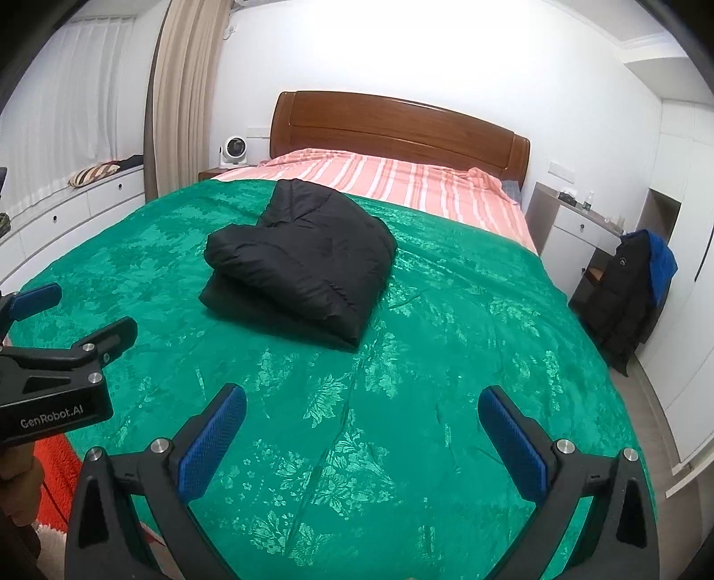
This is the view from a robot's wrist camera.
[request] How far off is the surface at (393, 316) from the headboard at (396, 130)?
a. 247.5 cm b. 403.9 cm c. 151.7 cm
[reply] c. 151.7 cm
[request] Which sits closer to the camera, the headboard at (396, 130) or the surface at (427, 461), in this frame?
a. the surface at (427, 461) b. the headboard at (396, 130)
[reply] a. the surface at (427, 461)
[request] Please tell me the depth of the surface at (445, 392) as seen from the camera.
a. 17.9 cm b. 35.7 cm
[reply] b. 35.7 cm
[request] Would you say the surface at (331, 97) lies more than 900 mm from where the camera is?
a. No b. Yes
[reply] b. Yes
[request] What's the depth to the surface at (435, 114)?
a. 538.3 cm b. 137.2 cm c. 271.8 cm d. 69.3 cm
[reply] b. 137.2 cm
